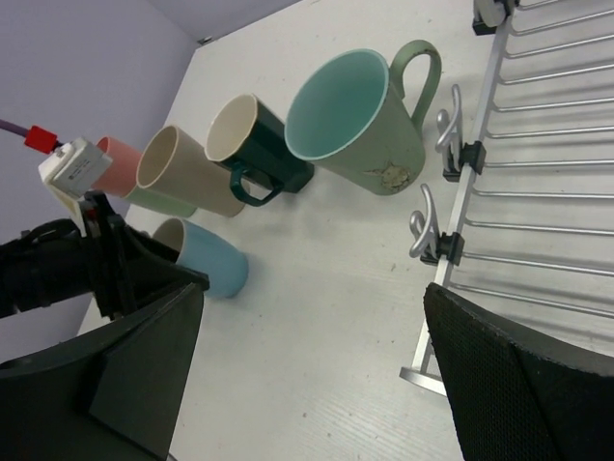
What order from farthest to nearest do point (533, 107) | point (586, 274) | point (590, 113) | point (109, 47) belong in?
point (109, 47) > point (533, 107) > point (590, 113) > point (586, 274)

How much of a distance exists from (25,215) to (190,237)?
1.633ft

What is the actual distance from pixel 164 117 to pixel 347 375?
2.494ft

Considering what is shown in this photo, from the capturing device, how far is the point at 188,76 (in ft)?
2.760

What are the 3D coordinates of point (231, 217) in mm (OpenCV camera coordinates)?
(-107, -18, 542)

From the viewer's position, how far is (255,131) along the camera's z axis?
1.253 ft

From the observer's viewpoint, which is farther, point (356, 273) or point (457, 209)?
point (356, 273)

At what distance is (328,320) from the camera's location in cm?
37.3

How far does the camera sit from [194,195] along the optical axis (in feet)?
1.574

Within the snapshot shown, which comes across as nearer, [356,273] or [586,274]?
[586,274]

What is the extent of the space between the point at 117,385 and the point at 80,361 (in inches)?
0.61

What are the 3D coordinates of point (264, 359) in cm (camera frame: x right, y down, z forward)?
(-4.6, 13.9, 40.9)

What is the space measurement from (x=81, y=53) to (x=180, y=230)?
553mm

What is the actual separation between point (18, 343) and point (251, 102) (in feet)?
2.217

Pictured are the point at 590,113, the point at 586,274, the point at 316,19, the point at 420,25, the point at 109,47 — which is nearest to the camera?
the point at 586,274

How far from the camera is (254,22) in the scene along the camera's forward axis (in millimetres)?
733

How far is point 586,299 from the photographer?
24.7cm

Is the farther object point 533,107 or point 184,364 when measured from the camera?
point 533,107

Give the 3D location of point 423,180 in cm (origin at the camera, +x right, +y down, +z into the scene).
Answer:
(11.1, -4.8, 36.1)

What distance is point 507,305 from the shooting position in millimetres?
277

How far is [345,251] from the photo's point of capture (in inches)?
15.39

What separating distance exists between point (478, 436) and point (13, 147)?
84.0 centimetres

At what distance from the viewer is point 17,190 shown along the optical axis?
69.2 centimetres
